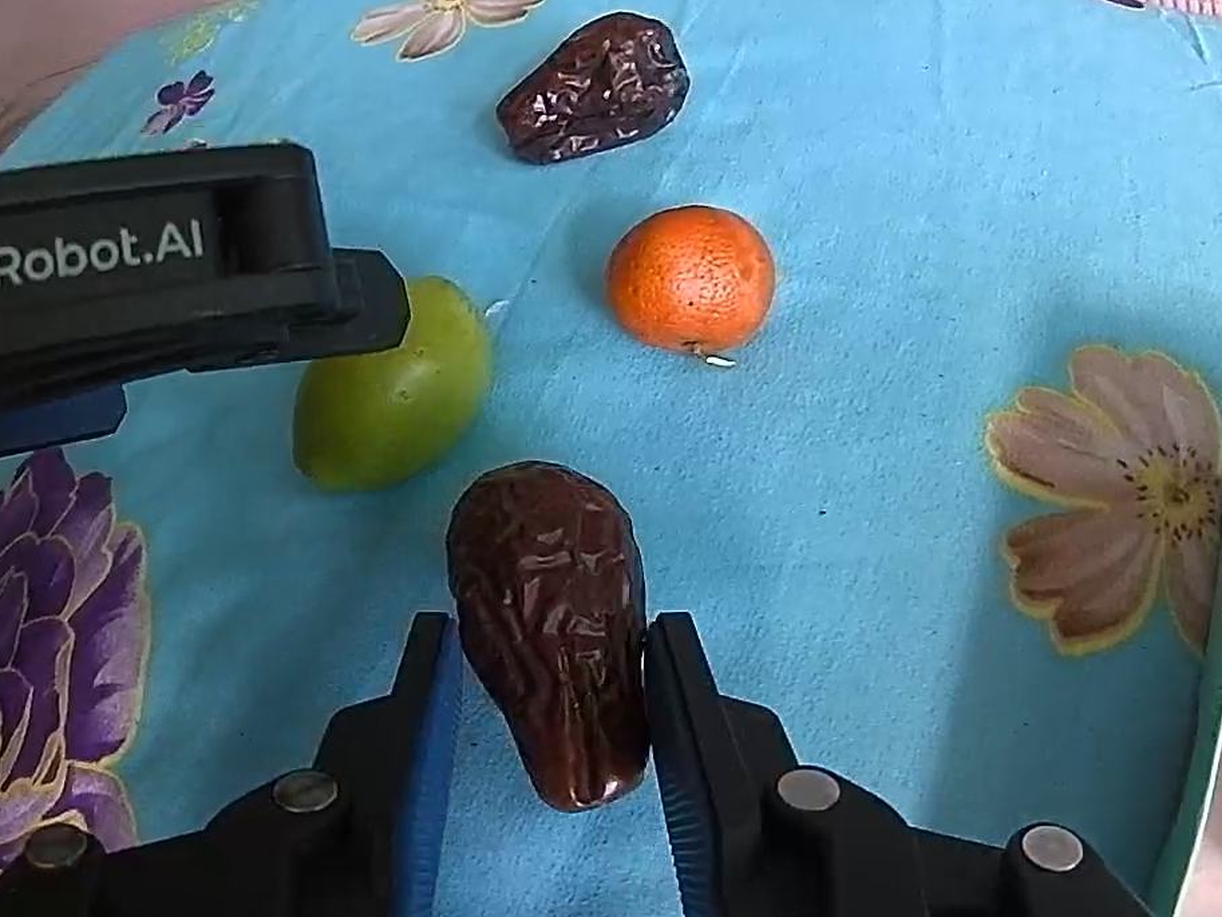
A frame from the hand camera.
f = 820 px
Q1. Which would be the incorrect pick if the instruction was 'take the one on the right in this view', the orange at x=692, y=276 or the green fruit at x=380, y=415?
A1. The green fruit.

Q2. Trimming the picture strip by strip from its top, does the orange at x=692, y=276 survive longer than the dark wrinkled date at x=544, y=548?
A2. No.

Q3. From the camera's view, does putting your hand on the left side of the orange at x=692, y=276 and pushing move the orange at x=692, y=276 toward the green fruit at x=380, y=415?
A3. No.

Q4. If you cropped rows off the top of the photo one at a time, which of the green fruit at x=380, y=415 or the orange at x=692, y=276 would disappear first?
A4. The orange.

